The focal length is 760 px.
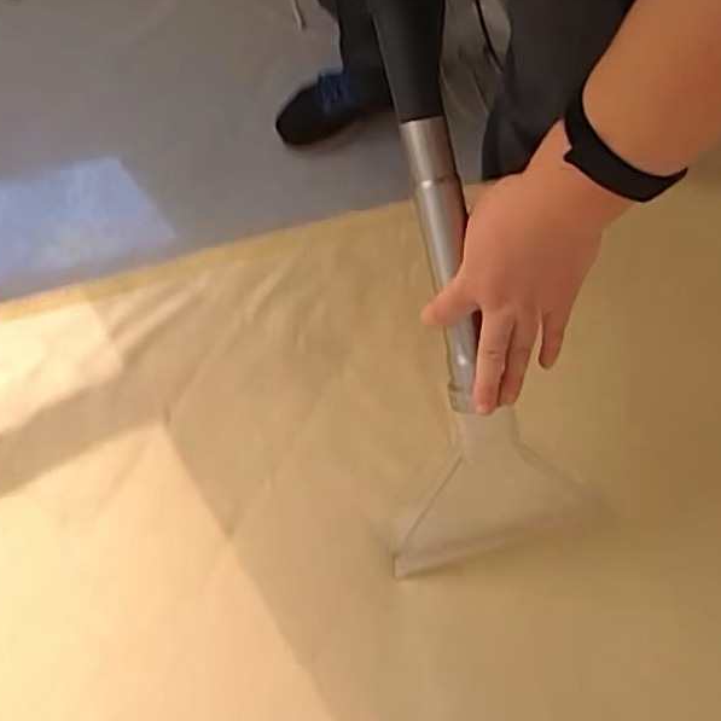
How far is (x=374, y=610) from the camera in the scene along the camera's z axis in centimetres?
64.5

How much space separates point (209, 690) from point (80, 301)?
0.344 metres

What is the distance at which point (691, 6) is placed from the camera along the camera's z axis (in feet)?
0.940

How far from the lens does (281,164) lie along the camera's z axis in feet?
3.872

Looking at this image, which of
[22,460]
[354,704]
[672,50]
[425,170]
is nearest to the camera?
[672,50]

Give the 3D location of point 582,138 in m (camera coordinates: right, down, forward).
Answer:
(0.115, -0.115, 0.375)

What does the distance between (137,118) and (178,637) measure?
2.671ft

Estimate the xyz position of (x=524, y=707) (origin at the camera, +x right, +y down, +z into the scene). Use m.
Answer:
(0.134, 0.273, 0.636)

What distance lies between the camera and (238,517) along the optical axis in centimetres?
67.0

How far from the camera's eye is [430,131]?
49.9 cm

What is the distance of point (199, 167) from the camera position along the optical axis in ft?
3.873

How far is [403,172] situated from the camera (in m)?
1.134

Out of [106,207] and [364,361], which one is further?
[106,207]

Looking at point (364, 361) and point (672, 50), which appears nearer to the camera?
point (672, 50)

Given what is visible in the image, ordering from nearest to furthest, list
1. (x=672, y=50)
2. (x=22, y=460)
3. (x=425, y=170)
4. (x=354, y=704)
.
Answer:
(x=672, y=50), (x=425, y=170), (x=354, y=704), (x=22, y=460)

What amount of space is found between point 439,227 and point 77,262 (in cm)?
80.0

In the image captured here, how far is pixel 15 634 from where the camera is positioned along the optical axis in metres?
0.672

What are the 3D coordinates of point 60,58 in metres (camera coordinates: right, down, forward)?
(-0.455, -0.467, 1.185)

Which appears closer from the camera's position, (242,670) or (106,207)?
(242,670)

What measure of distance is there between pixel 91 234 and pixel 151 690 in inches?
28.52

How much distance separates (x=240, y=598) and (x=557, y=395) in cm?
32.2

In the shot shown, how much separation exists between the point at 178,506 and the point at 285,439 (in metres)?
0.102

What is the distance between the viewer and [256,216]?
1177 millimetres
